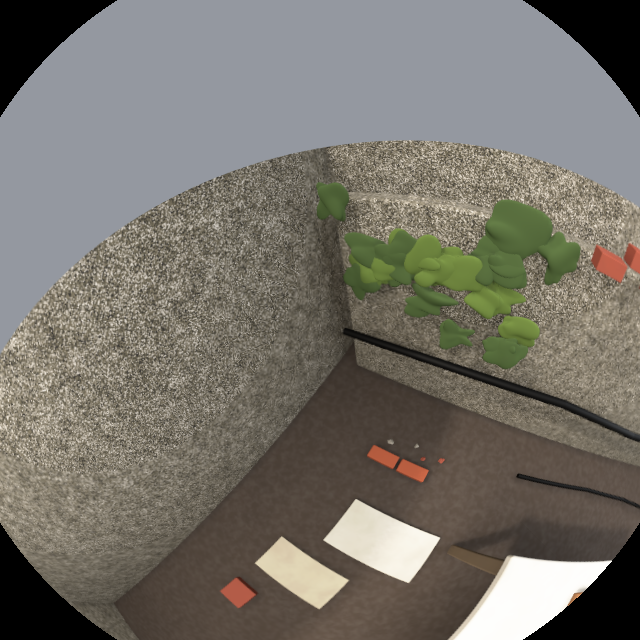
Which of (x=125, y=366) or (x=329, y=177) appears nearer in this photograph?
(x=125, y=366)

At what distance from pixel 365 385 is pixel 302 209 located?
1.34 meters

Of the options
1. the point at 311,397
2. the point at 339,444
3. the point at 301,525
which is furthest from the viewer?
the point at 311,397

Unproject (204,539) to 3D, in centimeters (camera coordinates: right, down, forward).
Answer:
(-82.7, 157.2, 93.5)

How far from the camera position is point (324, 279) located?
1416 millimetres

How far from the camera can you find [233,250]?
2.774ft

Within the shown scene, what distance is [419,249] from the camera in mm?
738

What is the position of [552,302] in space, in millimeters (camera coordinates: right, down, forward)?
(958, -72, 589)

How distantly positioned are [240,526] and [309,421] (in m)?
0.97

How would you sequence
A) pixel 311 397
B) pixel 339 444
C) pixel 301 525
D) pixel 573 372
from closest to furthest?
pixel 573 372 < pixel 301 525 < pixel 339 444 < pixel 311 397

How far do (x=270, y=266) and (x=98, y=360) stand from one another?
2.731ft

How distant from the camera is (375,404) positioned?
159.2 cm

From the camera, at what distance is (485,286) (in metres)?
0.66

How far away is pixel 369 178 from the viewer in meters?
1.02

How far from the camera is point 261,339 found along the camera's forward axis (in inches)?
44.44

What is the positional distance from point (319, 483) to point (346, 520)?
0.32 metres

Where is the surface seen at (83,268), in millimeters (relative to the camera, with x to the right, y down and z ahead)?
(-697, -152, 400)

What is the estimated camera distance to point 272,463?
1.38 metres

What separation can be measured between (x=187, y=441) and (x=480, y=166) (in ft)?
6.05

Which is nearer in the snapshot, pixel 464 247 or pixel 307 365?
pixel 464 247

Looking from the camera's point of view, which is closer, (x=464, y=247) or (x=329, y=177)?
(x=464, y=247)

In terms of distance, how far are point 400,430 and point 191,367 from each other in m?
1.36

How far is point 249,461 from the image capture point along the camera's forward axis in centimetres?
132.6
